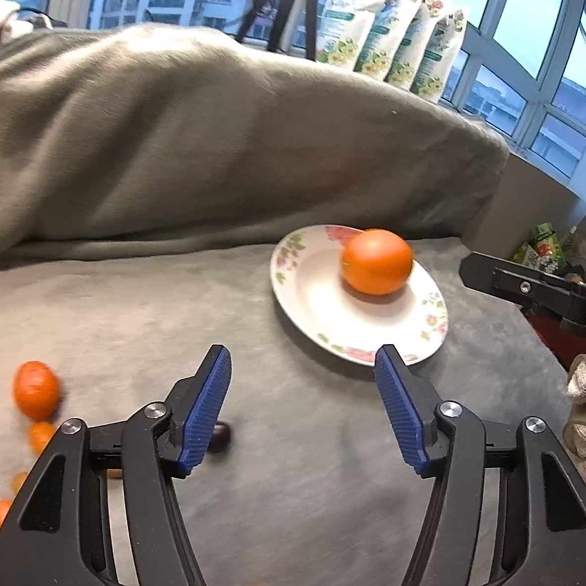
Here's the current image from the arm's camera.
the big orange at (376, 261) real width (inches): 2.7
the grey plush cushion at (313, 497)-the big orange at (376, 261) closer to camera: grey plush cushion
